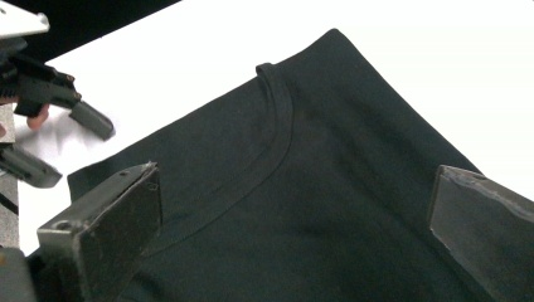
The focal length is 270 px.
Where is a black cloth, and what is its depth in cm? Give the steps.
Position in the image: (299, 162)
Edge pixels: (92, 165), (472, 165)
Size in the image = 472 - 92 = 380 px
True size ≈ 34.7 cm
Depth = focal length × true size / size in the image = 270 × 34.7 / 380 = 24.7 cm
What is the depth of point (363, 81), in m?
0.27
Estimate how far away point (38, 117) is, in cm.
26.6
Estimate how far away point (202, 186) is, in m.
0.25
